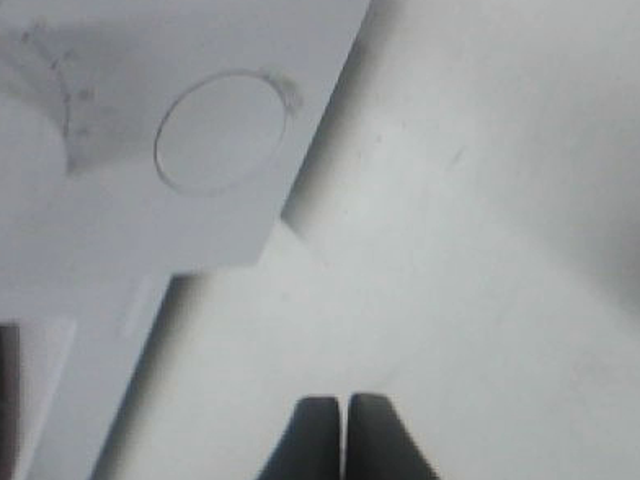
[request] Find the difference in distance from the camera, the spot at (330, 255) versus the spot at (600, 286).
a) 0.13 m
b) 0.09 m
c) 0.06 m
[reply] c
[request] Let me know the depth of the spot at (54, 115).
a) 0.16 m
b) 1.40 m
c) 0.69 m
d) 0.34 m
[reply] a
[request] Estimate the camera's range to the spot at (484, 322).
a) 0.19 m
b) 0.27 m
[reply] a
